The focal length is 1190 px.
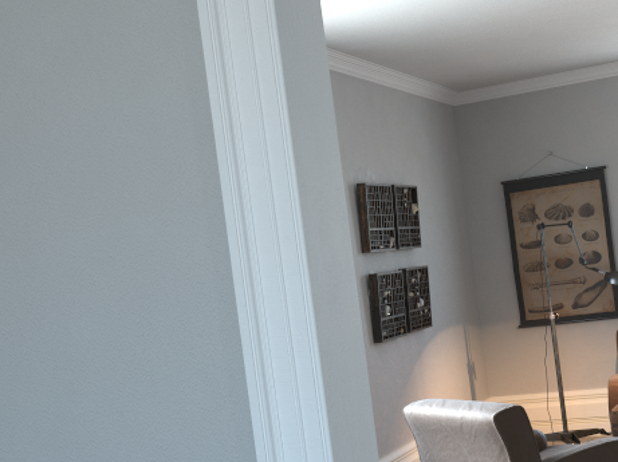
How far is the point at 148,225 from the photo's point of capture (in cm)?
220

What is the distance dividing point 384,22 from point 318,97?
4212 mm

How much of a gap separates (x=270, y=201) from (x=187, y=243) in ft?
0.63

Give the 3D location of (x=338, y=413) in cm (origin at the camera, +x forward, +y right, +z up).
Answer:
(210, 5, -32)

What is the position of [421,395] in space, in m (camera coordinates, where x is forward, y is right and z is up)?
(7.79, 0.74, -1.09)

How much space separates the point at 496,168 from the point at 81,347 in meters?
7.31

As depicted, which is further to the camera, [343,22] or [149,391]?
[343,22]

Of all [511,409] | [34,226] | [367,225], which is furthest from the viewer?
[367,225]

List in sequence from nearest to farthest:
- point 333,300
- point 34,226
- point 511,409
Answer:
1. point 333,300
2. point 34,226
3. point 511,409

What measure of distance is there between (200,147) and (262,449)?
55cm

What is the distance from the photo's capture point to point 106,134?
2.23 m

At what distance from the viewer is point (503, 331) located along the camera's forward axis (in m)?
9.28

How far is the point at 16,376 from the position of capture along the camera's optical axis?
2322mm

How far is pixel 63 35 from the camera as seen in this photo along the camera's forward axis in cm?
226

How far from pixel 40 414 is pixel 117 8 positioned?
79 cm

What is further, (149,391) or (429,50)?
(429,50)

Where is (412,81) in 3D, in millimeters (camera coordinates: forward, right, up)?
(8298, 705, 1024)

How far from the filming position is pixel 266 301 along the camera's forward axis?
2.09 metres

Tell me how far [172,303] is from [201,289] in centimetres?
7

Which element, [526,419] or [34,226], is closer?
[34,226]

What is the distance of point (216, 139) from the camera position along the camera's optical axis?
82.5 inches

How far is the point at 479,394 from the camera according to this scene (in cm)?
906

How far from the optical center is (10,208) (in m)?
2.32
